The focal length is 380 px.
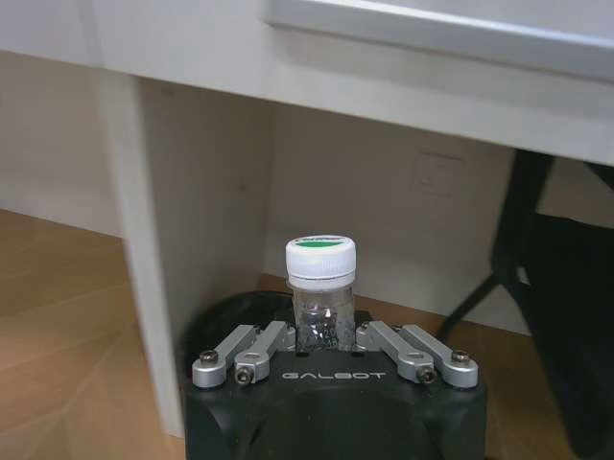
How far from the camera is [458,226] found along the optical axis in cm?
84.9

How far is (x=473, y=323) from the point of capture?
97.9 cm

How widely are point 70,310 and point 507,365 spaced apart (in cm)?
102.6

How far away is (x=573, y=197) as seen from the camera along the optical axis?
75.8cm

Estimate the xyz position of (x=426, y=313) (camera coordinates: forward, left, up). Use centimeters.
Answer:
(96.7, -32.0, -20.7)

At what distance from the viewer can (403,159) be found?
0.799 meters

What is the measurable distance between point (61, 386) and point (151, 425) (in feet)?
0.659

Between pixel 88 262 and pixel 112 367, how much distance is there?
380 millimetres

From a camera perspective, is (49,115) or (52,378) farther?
(49,115)

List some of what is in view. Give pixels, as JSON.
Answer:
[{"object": "small white-capped clear bottle", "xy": [321, 292]}]

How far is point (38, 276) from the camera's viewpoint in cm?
94.7

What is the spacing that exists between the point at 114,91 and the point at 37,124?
0.854m

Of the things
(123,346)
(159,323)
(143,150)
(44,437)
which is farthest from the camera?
(123,346)

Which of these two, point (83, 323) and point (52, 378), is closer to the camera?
point (52, 378)

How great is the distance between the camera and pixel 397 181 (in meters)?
0.825

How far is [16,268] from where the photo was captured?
964mm

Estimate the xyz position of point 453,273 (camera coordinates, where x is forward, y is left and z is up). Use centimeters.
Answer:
(91.0, -36.6, -9.7)

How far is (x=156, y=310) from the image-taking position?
1.544 feet
